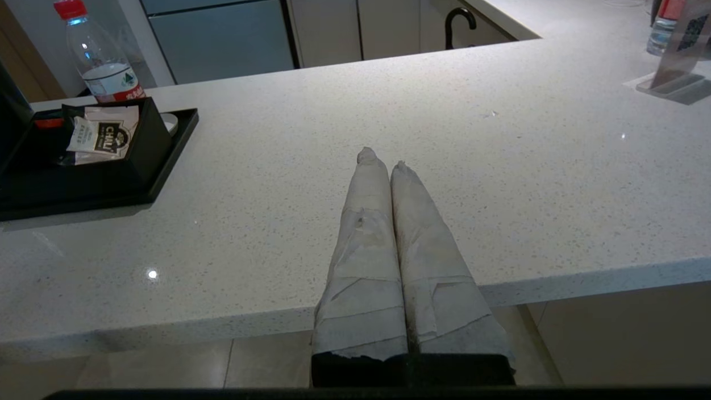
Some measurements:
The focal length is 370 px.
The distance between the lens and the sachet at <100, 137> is 19 inches.
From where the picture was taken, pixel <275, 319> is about 13 inches away.
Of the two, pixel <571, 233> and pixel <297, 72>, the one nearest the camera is pixel <571, 233>.
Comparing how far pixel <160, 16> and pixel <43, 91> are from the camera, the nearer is pixel <160, 16>.
